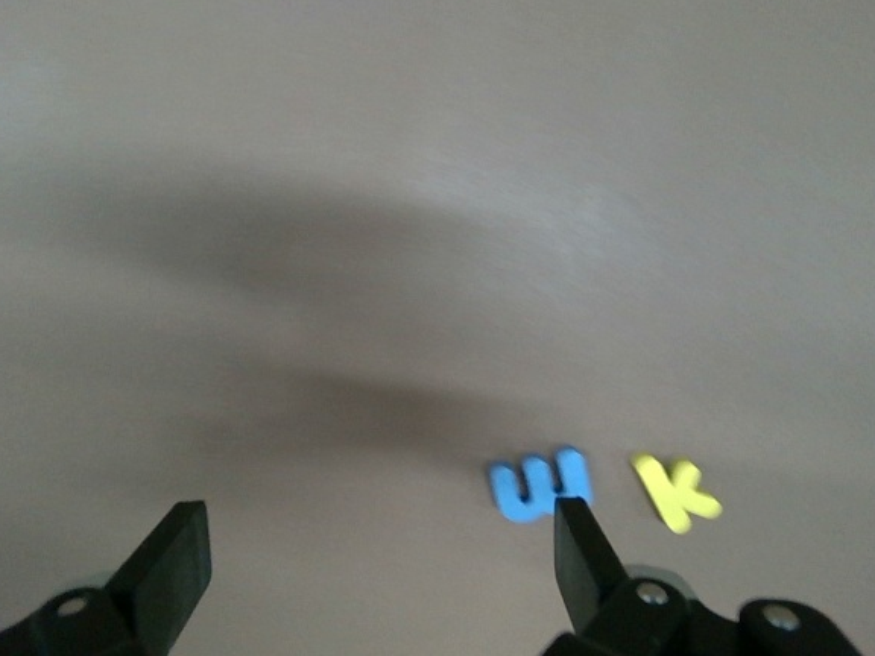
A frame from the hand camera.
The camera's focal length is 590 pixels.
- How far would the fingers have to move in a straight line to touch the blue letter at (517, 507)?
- About 8.4 cm.
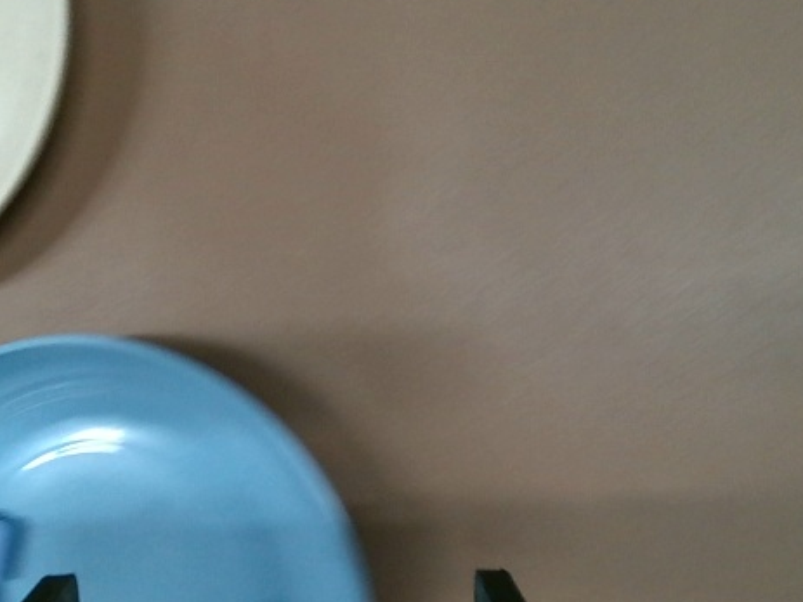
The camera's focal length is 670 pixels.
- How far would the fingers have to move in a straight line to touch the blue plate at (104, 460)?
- About 10.7 cm.
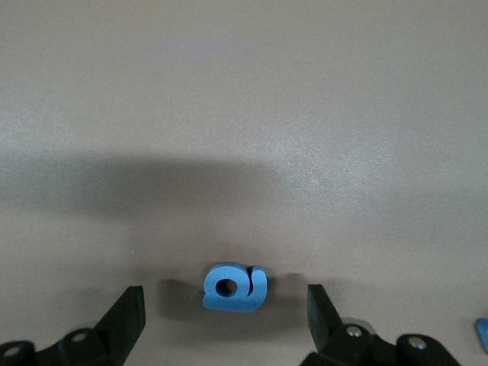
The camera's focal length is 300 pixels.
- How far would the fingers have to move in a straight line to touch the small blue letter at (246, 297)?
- About 1.5 cm.
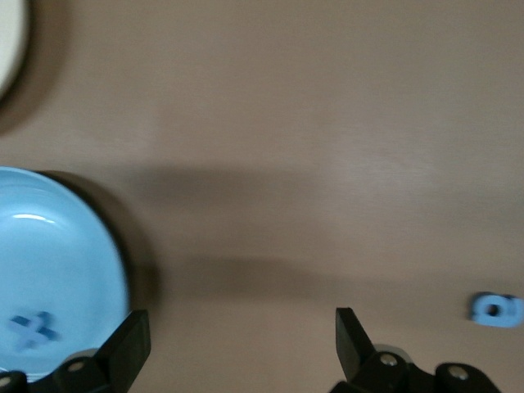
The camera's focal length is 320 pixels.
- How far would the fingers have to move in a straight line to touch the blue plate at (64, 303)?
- About 18.8 cm.
